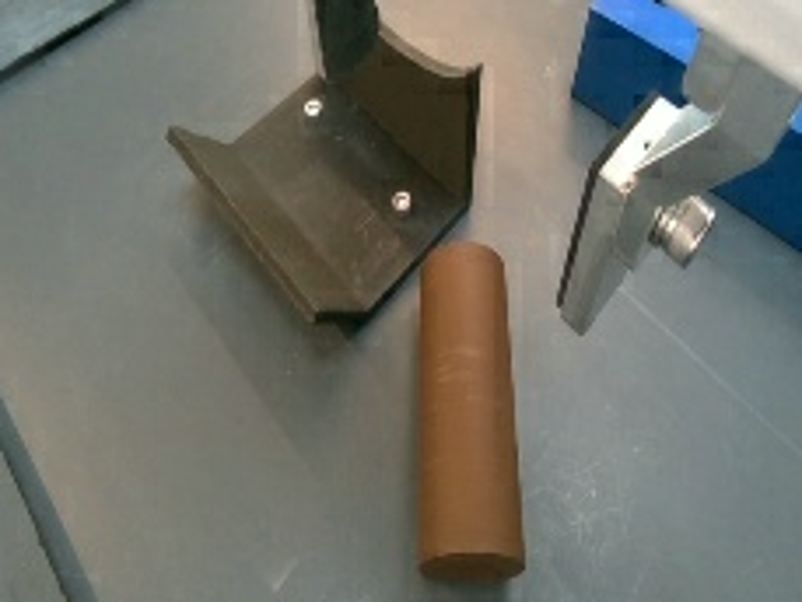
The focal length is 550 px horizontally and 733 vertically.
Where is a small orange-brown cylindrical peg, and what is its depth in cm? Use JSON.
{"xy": [471, 498], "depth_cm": 19.5}
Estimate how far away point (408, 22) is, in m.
0.37
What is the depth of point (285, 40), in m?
0.36
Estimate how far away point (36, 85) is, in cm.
34.5
